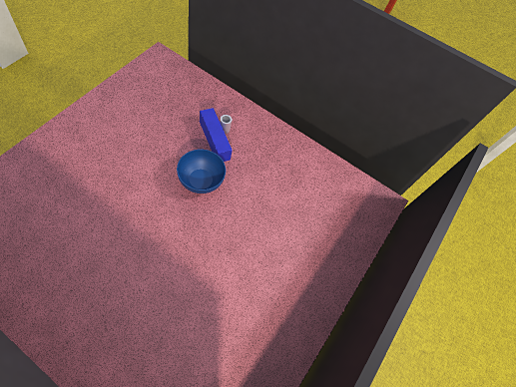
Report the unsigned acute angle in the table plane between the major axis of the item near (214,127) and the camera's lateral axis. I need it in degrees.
67°.
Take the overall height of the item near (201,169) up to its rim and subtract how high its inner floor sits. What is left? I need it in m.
0.050 m.
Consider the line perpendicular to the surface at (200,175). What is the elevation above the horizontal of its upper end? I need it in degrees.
89°.
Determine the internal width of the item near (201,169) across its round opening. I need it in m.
0.125 m.
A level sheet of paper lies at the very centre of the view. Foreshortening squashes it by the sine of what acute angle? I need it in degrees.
59°.
